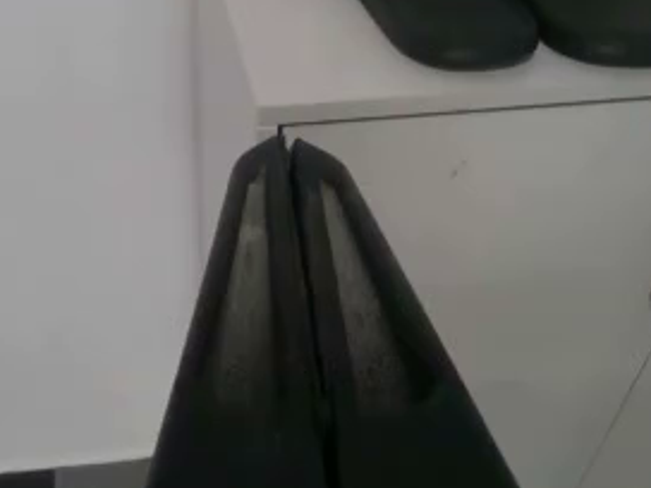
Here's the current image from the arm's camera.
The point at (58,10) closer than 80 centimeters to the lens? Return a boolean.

True

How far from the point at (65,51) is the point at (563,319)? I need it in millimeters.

It comes to 360 millimeters.

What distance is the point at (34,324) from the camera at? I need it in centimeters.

Somewhere near 67.9 centimeters.

